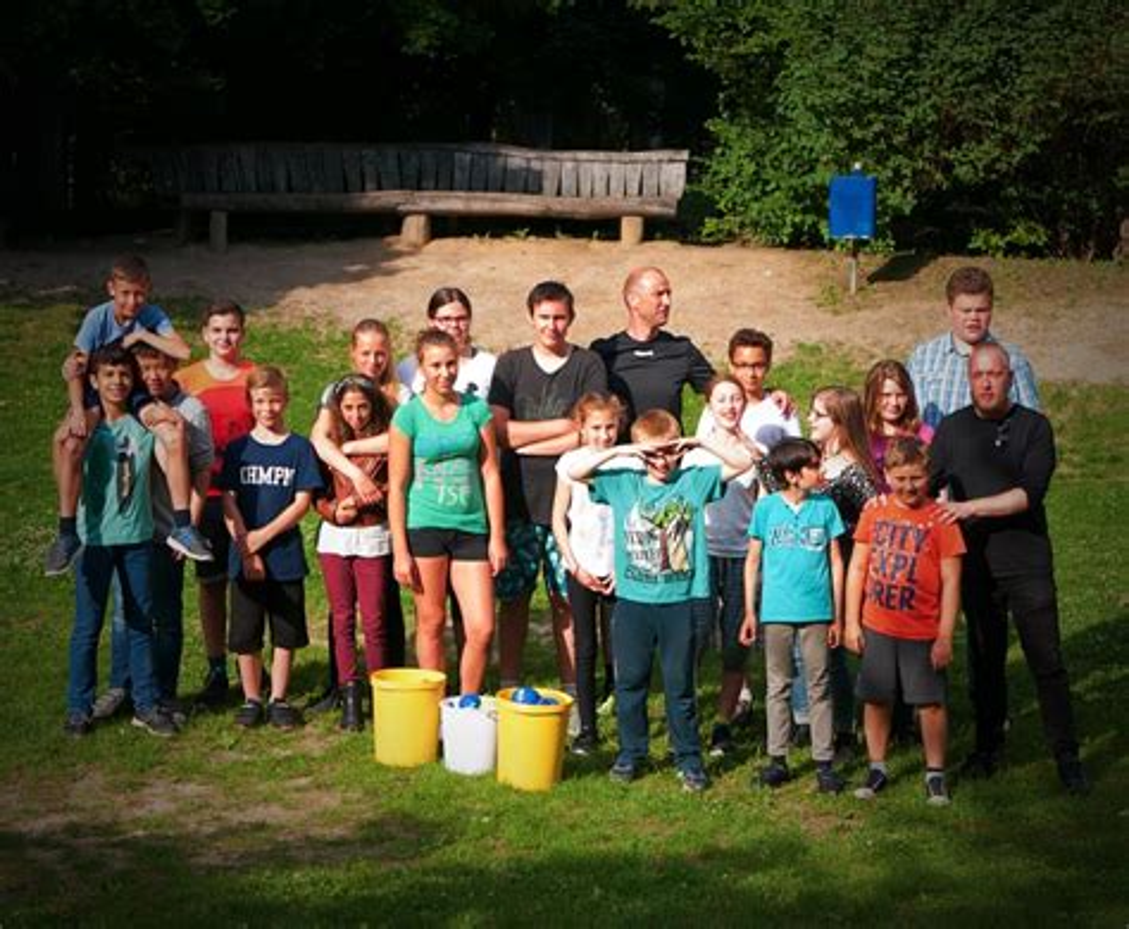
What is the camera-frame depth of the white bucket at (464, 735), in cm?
828.1
